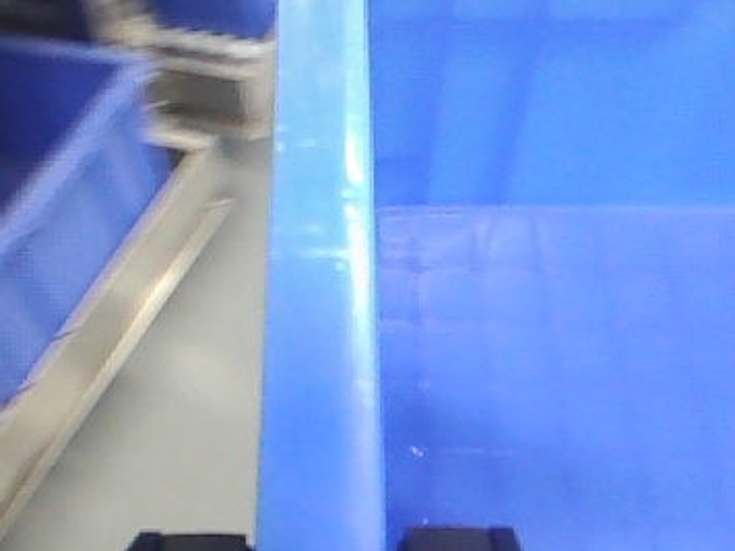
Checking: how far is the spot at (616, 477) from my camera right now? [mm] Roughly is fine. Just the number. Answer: 297
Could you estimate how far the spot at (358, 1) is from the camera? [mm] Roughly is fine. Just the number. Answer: 156
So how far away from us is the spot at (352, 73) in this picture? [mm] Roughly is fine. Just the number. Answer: 135
